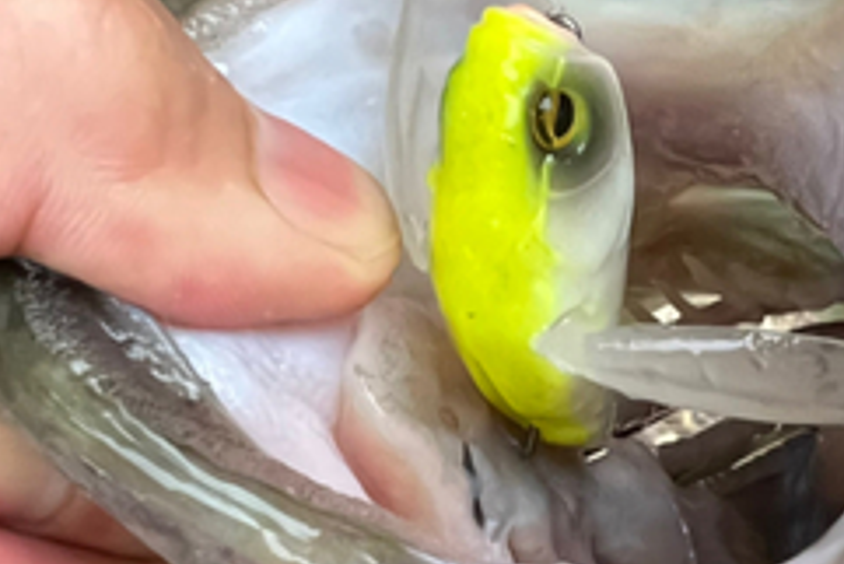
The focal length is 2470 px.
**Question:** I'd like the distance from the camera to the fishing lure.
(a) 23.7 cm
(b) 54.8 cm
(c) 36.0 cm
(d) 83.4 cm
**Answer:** a

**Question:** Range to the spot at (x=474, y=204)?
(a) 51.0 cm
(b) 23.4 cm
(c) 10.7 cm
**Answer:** b

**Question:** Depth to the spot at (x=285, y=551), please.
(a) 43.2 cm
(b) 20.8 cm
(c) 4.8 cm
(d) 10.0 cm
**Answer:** b

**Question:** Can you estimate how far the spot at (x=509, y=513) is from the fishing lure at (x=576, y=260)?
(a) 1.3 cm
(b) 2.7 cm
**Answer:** b

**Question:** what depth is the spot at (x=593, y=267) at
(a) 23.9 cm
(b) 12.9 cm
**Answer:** a

